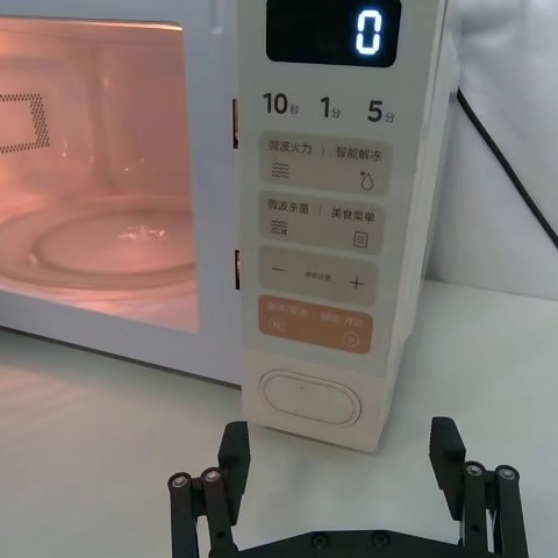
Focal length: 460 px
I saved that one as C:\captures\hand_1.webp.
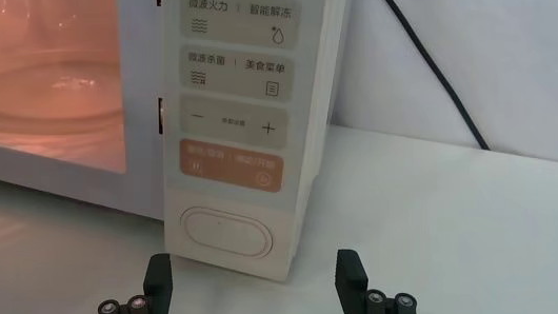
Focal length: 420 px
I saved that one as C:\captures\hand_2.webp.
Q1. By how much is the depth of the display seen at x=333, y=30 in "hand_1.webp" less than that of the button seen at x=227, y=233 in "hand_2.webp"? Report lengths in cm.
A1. 7.5 cm

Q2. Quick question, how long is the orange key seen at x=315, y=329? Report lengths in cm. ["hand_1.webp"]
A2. 5.9 cm

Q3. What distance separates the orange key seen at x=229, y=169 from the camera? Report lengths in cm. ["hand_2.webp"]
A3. 23.2 cm

